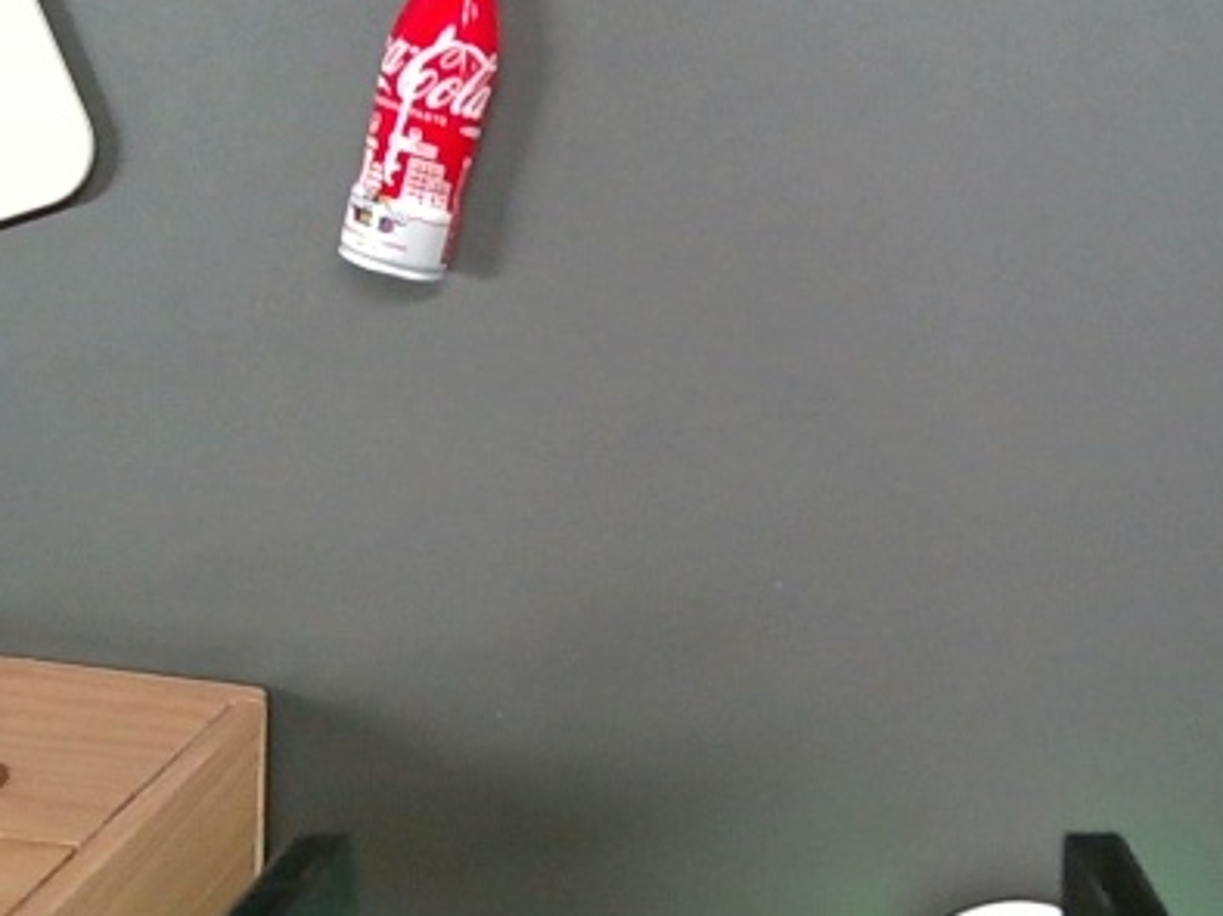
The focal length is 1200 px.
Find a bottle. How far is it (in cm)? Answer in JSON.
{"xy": [423, 88], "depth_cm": 55.7}
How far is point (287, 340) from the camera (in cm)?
63.8
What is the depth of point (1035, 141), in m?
0.62
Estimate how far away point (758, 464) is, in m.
0.66
